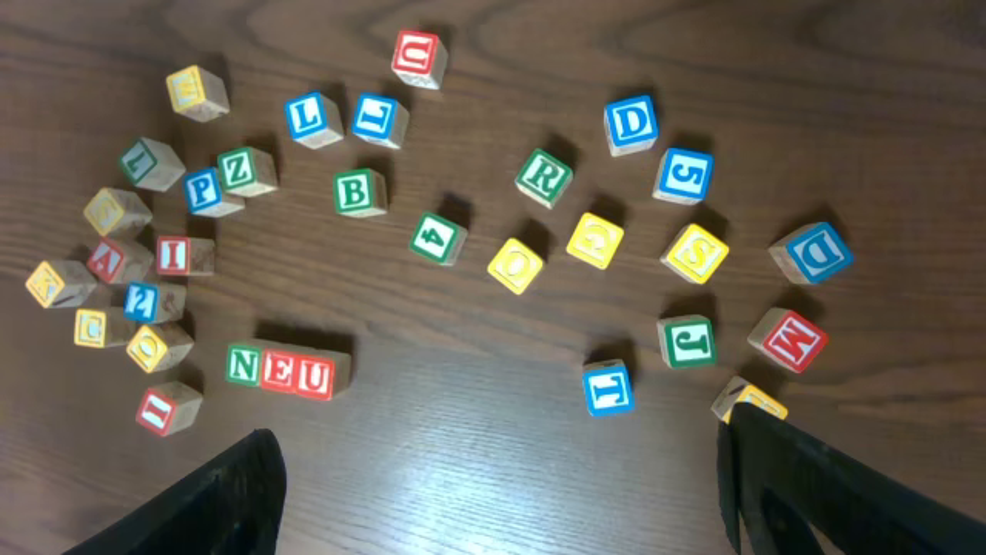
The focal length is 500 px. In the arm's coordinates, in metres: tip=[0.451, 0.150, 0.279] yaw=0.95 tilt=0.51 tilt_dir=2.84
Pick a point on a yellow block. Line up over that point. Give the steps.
Yellow block: at (596, 236)
Where the gripper would land: (555, 341)
Gap right in the image ≈ 0.030 m
Gap up in the image ≈ 0.073 m
Image right, in the arm's axes = (cos(yaw), sin(yaw)) = (cos(0.95), sin(0.95)) = (0.582, 0.813)
Image up, in the arm's axes = (-sin(yaw), cos(yaw)) = (-0.813, 0.582)
Move = gap right × image right + gap up × image up = 0.030 × (0.582, 0.813) + 0.073 × (-0.813, 0.582) = (-0.042, 0.067) m
New position = tip + move = (0.451, 0.150) + (-0.042, 0.067) = (0.409, 0.217) m
Length of the move = √((-0.042)² + 0.067²) = 0.079 m
Already lined up (within 0.02 m)? 0.079 ≥ 0.02, so no
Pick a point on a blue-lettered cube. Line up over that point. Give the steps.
Blue-lettered cube: at (310, 110)
Where the gripper would land: (555, 341)
Gap right in the image ≈ -0.181 m
Gap up in the image ≈ 0.173 m
Image right, in the arm's axes = (cos(yaw), sin(yaw)) = (cos(0.95), sin(0.95)) = (0.582, 0.813)
Image up, in the arm's axes = (-sin(yaw), cos(yaw)) = (-0.813, 0.582)
Move = gap right × image right + gap up × image up = -0.181 × (0.582, 0.813) + 0.173 × (-0.813, 0.582) = (-0.246, -0.046) m
New position = tip + move = (0.451, 0.150) + (-0.246, -0.046) = (0.205, 0.104) m
Length of the move = √((-0.246)² + (-0.046)²) = 0.250 m
Already lined up (within 0.02 m)? 0.250 ≥ 0.02, so no
